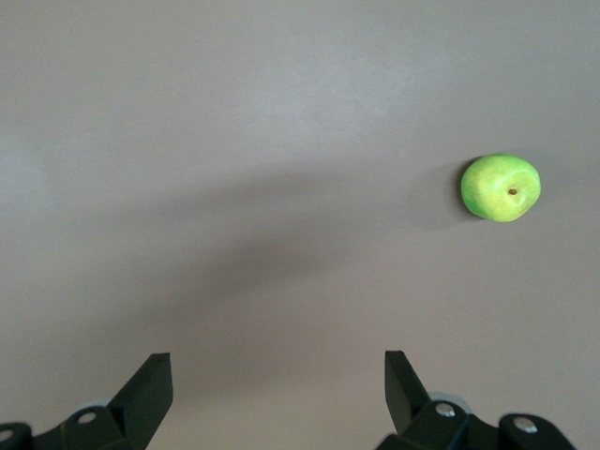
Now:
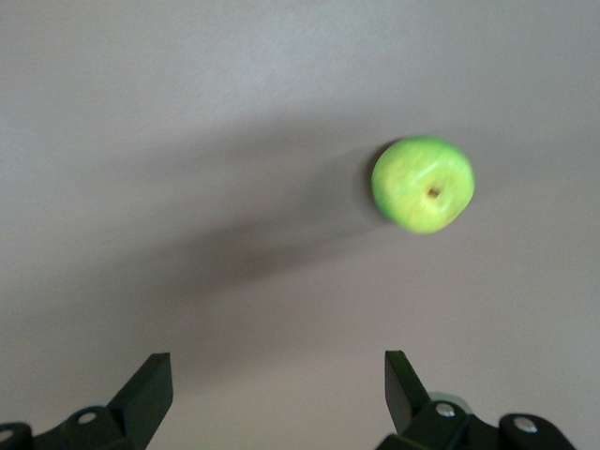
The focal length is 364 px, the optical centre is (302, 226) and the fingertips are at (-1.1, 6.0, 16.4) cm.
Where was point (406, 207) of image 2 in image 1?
[493, 201]
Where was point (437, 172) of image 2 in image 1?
[516, 177]
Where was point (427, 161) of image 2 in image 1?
[509, 168]
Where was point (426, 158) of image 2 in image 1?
[508, 166]
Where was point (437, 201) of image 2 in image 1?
[515, 197]
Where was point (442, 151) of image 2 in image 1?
[519, 161]
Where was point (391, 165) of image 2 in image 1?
[482, 171]
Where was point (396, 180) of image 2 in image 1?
[486, 182]
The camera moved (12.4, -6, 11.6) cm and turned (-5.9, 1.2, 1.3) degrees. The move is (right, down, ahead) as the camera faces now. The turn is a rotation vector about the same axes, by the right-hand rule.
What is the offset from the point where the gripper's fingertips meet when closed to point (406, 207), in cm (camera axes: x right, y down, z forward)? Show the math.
In image 1: (493, 201)
Lens distortion: small
Without the rotation = (493, 201) rotated by (5.9, -1.2, -1.3) degrees = (485, 159)
Disparity in x = 485 − 406 = 79 px
Pixels from centre = 485 − 302 = 183 px
Depth = (focal length × move right − pixels from centre × move ahead) / disparity = (364 × 12.4 − 183 × 11.6) / 79 = (4513.6 − 2122.8) / 79 = 2390.8 / 79 = 30.3 cm
Right of the camera = (x − centre x) × depth / focal length = (406 − 302) × 30.3 / 364 = 8.7 cm
Down from the camera = (y − centre y) × depth / focal length = (207 − 226) × 30.3 / 364 = -1.6 cm
From the fingertips = (right, down, depth) − fingertips = (8.7, -1.6, 30.3) − (-1.1, 6.0, 16.4) = (9.8, -7.6, 13.9) cm
Is that point where the fingertips would close? no
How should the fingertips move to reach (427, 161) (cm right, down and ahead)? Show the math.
In image 1: (509, 168)
Lens distortion: small
Without the rotation = (509, 168) rotated by (5.9, -1.2, -1.3) degrees = (502, 125)
Disparity in x = 502 − 427 = 75 px
Pixels from centre = 502 − 302 = 200 px
Depth = (focal length × move right − pixels from centre × move ahead) / disparity = (364 × 12.4 − 200 × 11.6) / 75 = (4513.6 − 2320) / 75 = 2193.6 / 75 = 29.2 cm
Right of the camera = (x − centre x) × depth / focal length = (427 − 302) × 29.2 / 364 = 10.0 cm
Down from the camera = (y − centre y) × depth / focal length = (161 − 226) × 29.2 / 364 = -5.2 cm
From the fingertips = (right, down, depth) − fingertips = (10.0, -5.2, 29.2) − (-1.1, 6.0, 16.4) = (11.1, -11.2, 12.8) cm
Is that point where the fingertips would close? no
